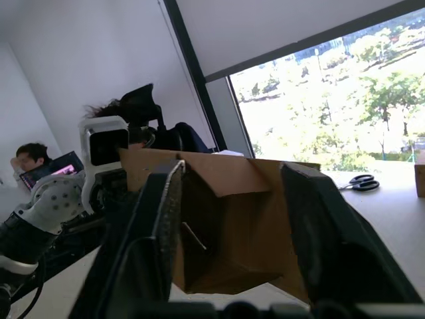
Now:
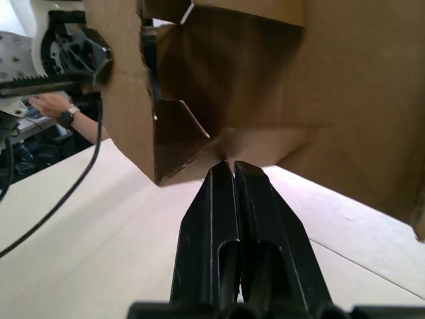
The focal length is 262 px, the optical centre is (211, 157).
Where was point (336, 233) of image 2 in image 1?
hidden
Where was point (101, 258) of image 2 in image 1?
out of view
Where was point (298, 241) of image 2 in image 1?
on the gripper
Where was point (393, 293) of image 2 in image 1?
out of view
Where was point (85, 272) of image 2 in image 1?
out of view
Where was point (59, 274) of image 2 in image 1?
out of view
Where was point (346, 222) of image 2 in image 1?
hidden
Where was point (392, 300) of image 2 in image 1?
out of view
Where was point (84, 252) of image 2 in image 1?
out of view
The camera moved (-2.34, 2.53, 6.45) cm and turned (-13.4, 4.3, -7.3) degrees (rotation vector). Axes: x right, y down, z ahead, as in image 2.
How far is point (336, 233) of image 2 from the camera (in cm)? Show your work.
In image 1: hidden, so can't triangulate
Depth by eye ~ 31.8 cm
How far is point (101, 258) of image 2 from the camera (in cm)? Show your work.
In image 1: out of view, so can't triangulate
Depth by eye ~ 35.1 cm
